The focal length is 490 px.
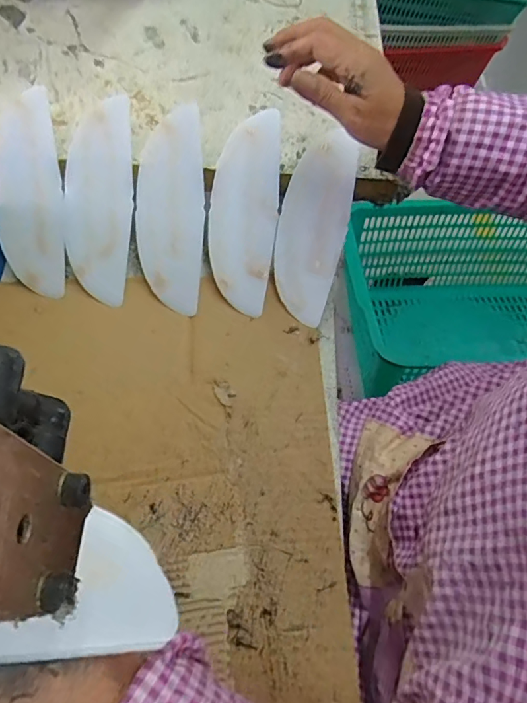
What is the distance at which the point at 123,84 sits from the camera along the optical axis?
57.1 centimetres

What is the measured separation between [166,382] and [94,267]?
0.148 metres

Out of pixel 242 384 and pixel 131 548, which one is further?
pixel 242 384

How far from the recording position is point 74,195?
0.512m

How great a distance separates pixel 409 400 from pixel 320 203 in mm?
240

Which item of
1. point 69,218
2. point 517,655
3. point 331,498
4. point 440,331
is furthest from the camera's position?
point 440,331

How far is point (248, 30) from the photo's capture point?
63.1 centimetres

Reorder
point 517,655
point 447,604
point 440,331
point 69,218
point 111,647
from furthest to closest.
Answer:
point 440,331 > point 69,218 > point 447,604 > point 517,655 > point 111,647

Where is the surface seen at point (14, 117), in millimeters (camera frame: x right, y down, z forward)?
(-268, -251, 512)

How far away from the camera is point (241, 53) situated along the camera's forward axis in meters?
0.612

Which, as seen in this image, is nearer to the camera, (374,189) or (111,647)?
(111,647)

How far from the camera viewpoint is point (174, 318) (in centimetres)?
51.9

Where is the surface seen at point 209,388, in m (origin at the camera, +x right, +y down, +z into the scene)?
(-0.052, 0.035, 0.476)

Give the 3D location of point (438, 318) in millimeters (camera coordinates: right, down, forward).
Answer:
(404, -79, 1140)

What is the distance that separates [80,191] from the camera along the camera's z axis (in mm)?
512

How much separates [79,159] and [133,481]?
340mm

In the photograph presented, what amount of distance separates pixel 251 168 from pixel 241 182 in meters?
0.021

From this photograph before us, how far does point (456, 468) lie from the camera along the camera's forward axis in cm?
36.4

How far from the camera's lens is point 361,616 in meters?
0.501

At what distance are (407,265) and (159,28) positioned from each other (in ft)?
2.393

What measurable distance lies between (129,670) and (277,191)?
444 mm

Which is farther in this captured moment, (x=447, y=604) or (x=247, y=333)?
(x=247, y=333)

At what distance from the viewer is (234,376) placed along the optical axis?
492 mm
